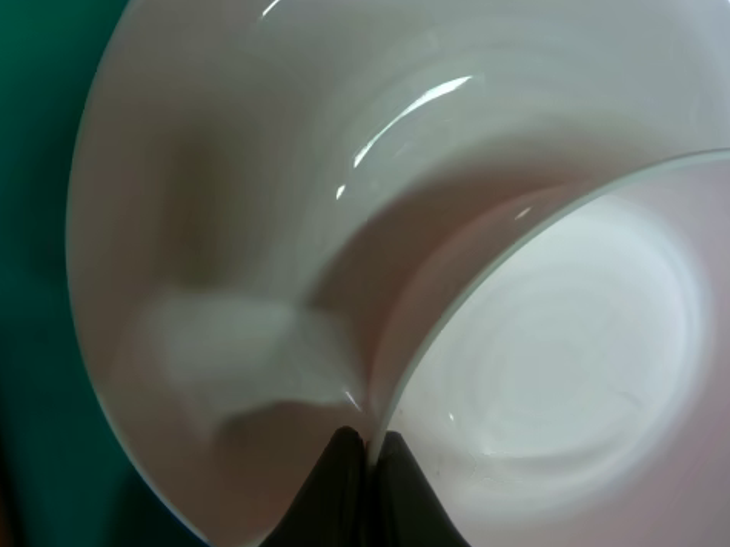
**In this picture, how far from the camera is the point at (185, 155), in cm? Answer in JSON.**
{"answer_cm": 10.7}

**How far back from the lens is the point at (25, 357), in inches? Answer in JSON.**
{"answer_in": 4.6}

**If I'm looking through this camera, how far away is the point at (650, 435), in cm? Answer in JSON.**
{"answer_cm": 14.4}

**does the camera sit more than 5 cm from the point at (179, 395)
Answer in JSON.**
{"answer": true}

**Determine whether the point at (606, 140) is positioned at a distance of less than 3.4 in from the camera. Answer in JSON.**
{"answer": false}

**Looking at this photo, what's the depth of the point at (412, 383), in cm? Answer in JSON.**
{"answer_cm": 12.9}

